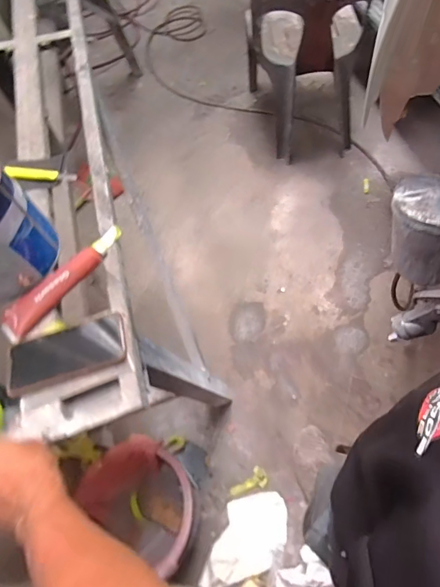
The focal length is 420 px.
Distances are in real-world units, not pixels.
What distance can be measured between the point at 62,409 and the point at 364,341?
1023 mm

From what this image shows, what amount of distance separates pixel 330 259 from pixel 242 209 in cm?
39.5

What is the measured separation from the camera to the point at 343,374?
1.399 meters

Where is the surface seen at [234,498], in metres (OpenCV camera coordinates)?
(0.059, 0.551, 1.341)

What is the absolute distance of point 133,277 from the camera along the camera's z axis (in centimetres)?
169.7

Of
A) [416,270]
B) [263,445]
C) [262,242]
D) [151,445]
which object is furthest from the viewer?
[262,242]

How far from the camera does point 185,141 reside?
6.249 ft

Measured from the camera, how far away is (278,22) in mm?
1459

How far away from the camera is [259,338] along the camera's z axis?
4.830ft

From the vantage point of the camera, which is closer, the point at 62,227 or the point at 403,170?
the point at 62,227

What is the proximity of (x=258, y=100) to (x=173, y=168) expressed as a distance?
1.722ft

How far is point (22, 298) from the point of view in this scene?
709mm

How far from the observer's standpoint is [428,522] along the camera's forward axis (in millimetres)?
162

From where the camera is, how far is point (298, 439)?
4.401 feet

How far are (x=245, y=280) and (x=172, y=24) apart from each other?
1.655 metres

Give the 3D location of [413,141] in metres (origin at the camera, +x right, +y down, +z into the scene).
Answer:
(0.868, -0.681, 1.706)

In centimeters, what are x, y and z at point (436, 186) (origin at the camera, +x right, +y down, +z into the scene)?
(22.2, -11.0, 39.3)

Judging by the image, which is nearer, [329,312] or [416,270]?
[416,270]

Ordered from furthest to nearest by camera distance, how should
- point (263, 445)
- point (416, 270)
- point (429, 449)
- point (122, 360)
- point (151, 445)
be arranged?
point (263, 445)
point (151, 445)
point (122, 360)
point (416, 270)
point (429, 449)

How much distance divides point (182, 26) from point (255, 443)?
7.140 ft

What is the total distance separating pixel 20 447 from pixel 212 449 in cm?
93.3

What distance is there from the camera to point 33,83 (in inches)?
36.54

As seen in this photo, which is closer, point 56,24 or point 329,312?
point 329,312
